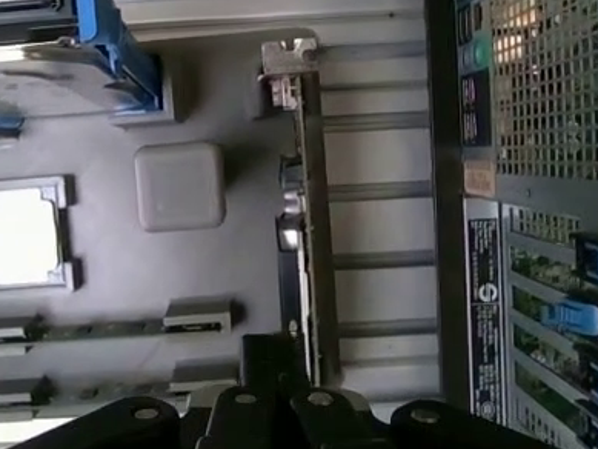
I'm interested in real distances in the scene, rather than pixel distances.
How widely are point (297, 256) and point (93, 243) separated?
129 mm

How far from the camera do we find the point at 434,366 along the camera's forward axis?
0.37 m

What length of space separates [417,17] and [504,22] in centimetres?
7.8

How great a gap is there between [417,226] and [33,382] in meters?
0.23

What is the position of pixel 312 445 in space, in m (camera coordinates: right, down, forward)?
(0.002, 0.034, 0.097)

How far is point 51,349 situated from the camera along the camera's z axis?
0.33 metres

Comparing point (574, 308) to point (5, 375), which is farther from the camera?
point (5, 375)

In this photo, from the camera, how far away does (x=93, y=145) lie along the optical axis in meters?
0.32

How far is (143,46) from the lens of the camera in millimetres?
324

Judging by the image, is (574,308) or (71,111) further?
(71,111)

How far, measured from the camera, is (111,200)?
0.33 meters

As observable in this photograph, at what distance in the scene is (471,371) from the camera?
0.35 metres

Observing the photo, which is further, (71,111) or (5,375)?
(5,375)

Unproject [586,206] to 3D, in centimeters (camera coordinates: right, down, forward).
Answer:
(10.0, -0.7, 22.4)

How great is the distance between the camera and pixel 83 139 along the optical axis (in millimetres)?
322

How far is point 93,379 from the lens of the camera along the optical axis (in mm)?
339

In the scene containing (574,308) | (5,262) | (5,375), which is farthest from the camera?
(5,375)

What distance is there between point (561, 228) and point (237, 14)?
20.0 cm

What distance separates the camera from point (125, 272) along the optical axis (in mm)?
332

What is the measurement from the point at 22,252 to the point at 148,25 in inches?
5.71

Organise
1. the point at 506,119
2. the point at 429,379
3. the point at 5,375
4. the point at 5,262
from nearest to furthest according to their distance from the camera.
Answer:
the point at 506,119 < the point at 5,262 < the point at 5,375 < the point at 429,379

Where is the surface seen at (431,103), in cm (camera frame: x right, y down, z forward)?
(7.1, -6.6, 33.5)

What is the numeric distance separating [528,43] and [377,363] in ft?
0.64
